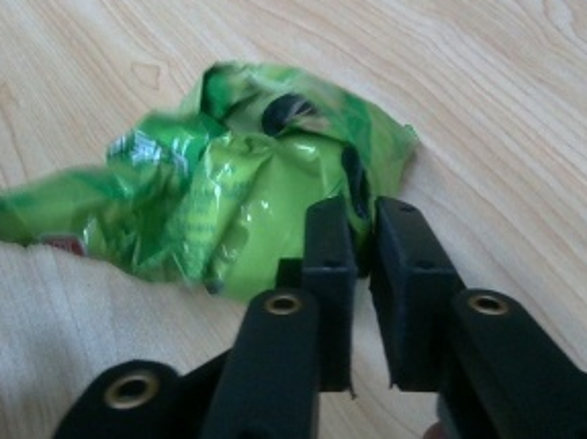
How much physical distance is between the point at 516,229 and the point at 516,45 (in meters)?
0.094

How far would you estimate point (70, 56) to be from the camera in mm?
215

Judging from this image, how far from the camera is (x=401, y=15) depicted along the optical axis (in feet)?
0.691

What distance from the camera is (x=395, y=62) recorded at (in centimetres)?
19.8

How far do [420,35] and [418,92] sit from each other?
0.035 meters

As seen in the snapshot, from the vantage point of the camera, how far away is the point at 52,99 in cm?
20.4

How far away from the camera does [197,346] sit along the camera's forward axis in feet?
0.494

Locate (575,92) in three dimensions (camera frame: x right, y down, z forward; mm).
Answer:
(121, -54, 183)

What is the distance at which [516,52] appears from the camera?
7.70 inches

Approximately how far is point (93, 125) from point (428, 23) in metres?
0.160

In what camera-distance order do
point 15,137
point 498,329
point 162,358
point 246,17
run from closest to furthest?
point 498,329 → point 162,358 → point 15,137 → point 246,17

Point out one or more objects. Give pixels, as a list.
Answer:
- crumpled green wrapper [219, 207]

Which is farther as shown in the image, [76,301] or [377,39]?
[377,39]

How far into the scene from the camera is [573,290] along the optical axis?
14.8 cm

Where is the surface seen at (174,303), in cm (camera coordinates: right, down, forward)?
(-4.1, 2.9, 15.8)

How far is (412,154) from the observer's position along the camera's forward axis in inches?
6.89

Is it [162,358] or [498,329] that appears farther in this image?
[162,358]

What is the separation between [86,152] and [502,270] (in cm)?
17.0
